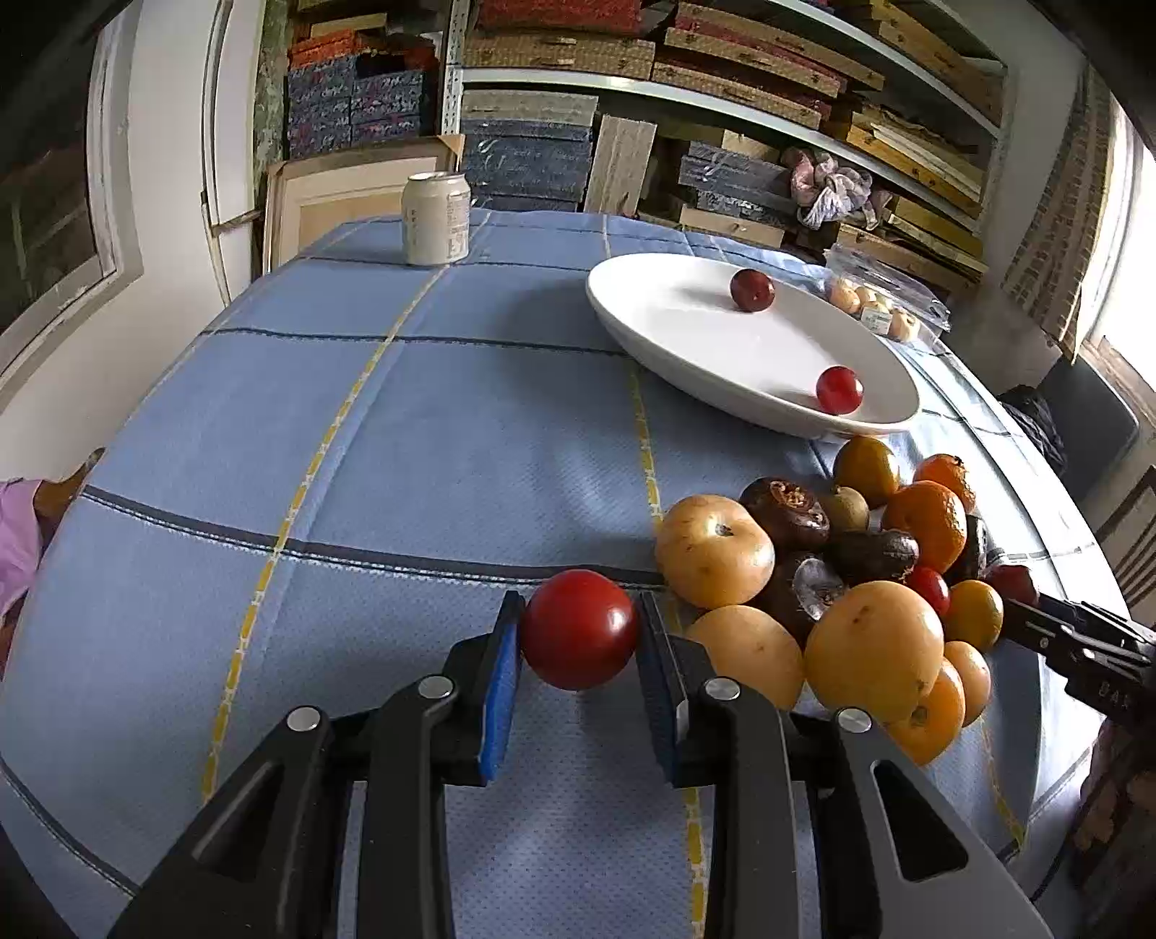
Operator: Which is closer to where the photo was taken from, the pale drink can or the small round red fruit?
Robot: The small round red fruit.
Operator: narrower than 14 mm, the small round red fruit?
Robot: No.
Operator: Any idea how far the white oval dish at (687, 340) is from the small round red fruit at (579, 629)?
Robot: 247 mm.
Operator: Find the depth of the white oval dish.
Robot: 292 mm.
